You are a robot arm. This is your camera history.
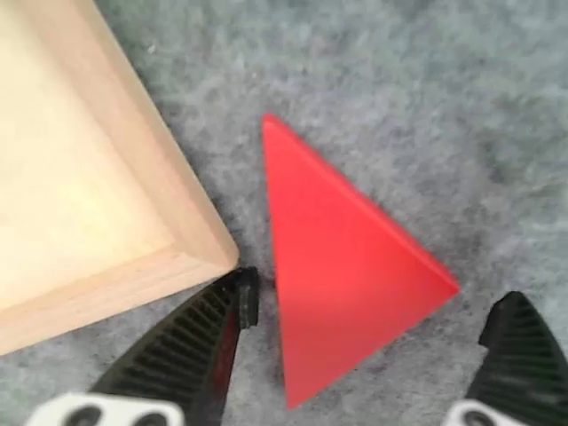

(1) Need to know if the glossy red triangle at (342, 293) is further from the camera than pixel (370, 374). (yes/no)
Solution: No.
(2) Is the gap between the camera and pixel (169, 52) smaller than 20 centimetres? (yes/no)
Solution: Yes.
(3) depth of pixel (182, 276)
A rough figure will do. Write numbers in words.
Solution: Ten centimetres.
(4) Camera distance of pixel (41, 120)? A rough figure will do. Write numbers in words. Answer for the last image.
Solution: Nine centimetres.
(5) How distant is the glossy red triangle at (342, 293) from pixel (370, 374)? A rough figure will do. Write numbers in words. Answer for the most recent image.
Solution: Four centimetres.
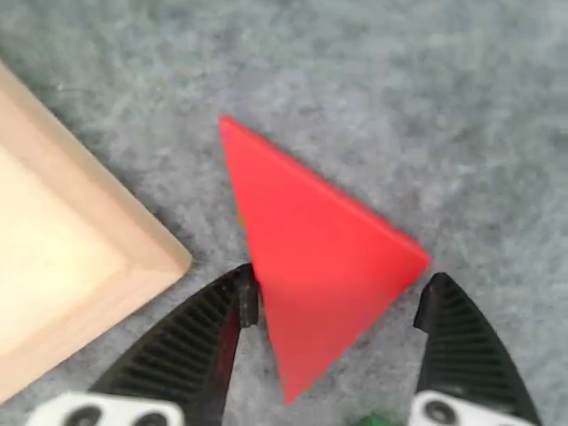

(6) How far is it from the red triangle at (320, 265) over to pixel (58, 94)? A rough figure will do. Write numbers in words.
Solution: Eight centimetres.
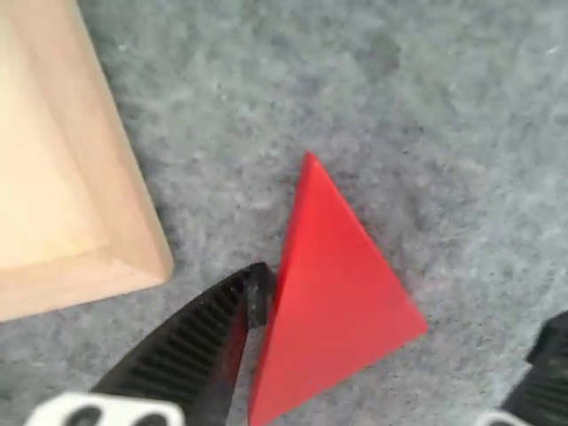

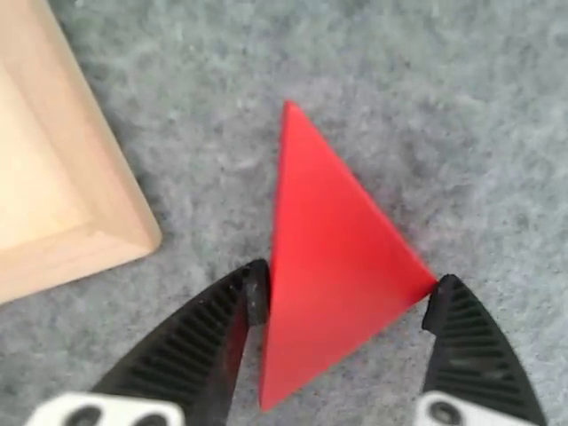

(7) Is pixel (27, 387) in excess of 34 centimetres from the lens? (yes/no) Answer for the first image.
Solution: No.
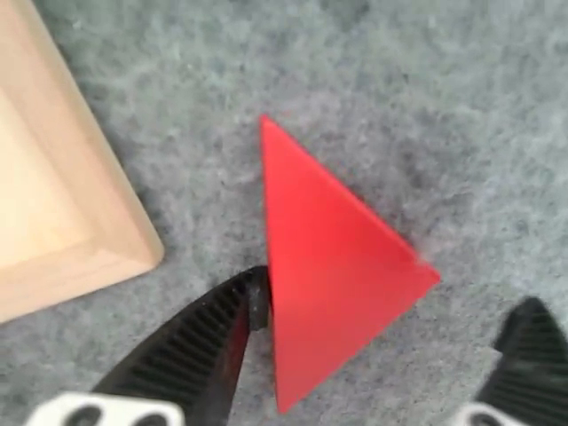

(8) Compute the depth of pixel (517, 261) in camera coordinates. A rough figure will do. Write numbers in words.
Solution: Thirteen centimetres.
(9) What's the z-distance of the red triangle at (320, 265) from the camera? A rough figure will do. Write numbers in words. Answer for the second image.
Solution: Eleven centimetres.
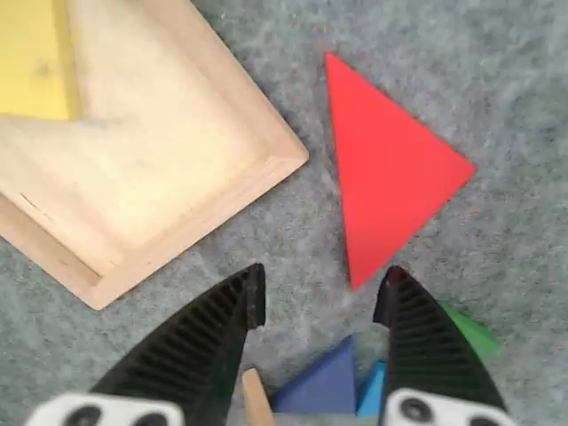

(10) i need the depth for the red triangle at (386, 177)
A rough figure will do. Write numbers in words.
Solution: Fifteen centimetres.
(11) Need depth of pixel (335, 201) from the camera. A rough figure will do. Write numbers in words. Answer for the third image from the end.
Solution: Ten centimetres.
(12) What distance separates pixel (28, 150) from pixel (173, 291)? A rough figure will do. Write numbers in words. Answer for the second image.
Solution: Five centimetres.
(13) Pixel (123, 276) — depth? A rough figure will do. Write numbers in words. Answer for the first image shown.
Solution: Eleven centimetres.
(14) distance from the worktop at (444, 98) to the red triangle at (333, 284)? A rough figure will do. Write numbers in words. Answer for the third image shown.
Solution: Six centimetres.
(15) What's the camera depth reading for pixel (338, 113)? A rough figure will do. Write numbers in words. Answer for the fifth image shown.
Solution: Ten centimetres.
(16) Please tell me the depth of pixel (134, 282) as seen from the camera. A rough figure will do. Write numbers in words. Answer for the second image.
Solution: Eleven centimetres.
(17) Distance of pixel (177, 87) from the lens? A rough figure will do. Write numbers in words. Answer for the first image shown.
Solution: Nine centimetres.
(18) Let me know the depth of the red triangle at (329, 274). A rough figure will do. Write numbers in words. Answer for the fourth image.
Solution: Eleven centimetres.
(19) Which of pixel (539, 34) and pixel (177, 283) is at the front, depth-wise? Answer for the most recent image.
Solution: Pixel (539, 34).
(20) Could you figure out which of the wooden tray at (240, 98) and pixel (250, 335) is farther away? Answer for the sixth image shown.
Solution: Pixel (250, 335).
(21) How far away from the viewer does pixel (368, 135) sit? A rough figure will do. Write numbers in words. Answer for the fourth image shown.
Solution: Ten centimetres.
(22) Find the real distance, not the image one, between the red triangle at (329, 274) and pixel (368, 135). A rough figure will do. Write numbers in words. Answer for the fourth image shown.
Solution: Four centimetres.
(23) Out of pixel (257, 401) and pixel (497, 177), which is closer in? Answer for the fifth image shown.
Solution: Pixel (497, 177).
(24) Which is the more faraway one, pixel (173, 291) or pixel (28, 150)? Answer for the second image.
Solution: Pixel (173, 291).
